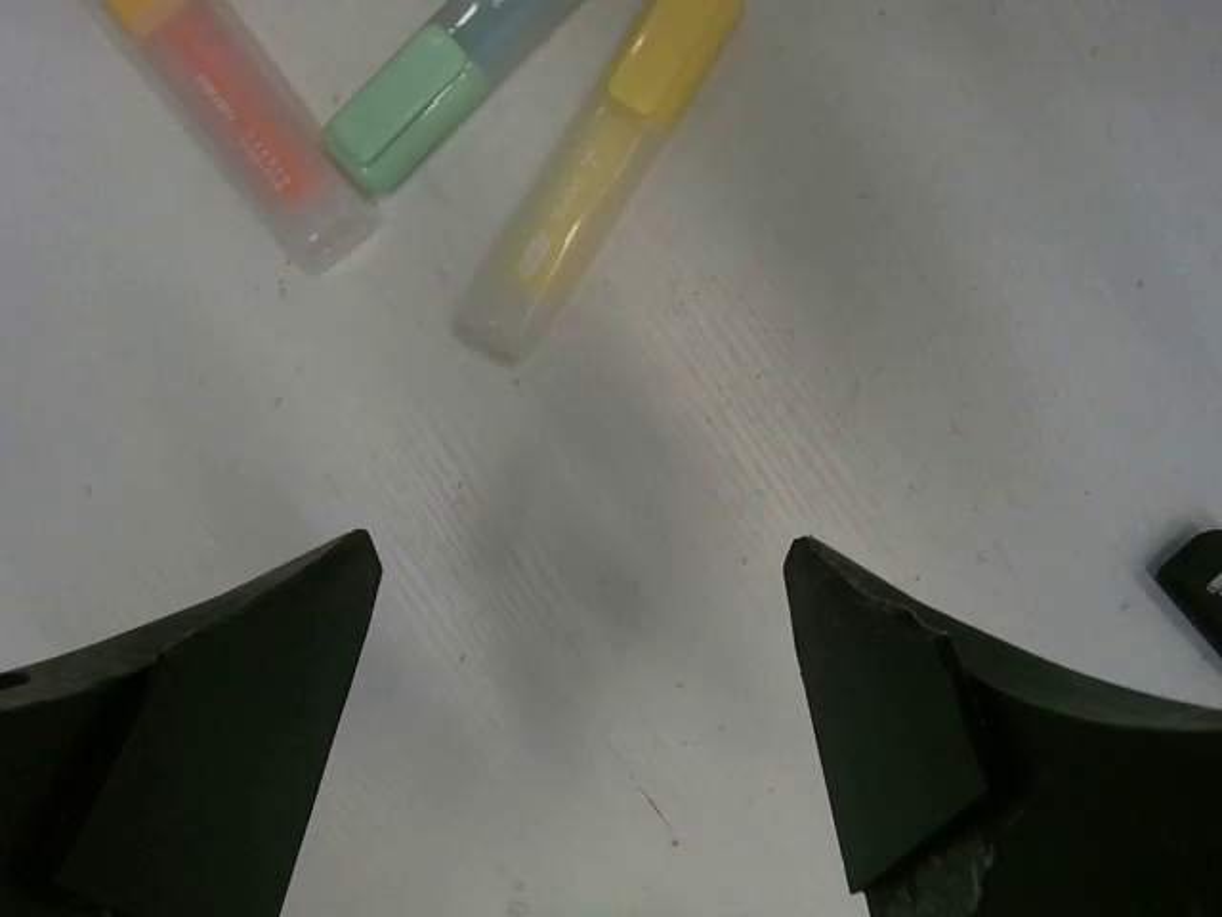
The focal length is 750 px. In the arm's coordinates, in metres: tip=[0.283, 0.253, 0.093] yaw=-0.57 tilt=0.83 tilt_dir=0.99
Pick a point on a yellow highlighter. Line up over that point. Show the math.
Yellow highlighter: pixel (548, 243)
Going straight down, the gripper lands at: (589, 509)
Error right in the image ~ -0.011 m
Error up in the image ~ 0.075 m
Image right, in the arm's axes = (cos(yaw), sin(yaw)) = (cos(-0.57), sin(-0.57)) = (0.842, -0.540)
Image up, in the arm's axes = (-sin(yaw), cos(yaw)) = (0.540, 0.842)
Move = error right * image right + error up * image up = -0.011 * (0.842, -0.540) + 0.075 * (0.540, 0.842) = (0.031, 0.069) m
New position = tip + move = (0.283, 0.253) + (0.031, 0.069) = (0.314, 0.322) m
Distance to move = sqrt(0.031**2 + 0.069**2) = 0.076 m
Lined up before moving (within 0.02 m)? 0.076 >= 0.02, so no
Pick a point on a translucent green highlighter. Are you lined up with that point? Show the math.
Translucent green highlighter: pixel (440, 77)
Going straight down, the gripper lands at: (589, 509)
Error right in the image ~ -0.039 m
Error up in the image ~ 0.117 m
Image right, in the arm's axes = (cos(yaw), sin(yaw)) = (cos(-0.57), sin(-0.57)) = (0.842, -0.540)
Image up, in the arm's axes = (-sin(yaw), cos(yaw)) = (0.540, 0.842)
Move = error right * image right + error up * image up = -0.039 * (0.842, -0.540) + 0.117 * (0.540, 0.842) = (0.030, 0.120) m
New position = tip + move = (0.283, 0.253) + (0.030, 0.120) = (0.313, 0.373) m
Distance to move = sqrt(0.030**2 + 0.120**2) = 0.124 m
Lined up (within 0.02 m)? 0.124 >= 0.02, so no
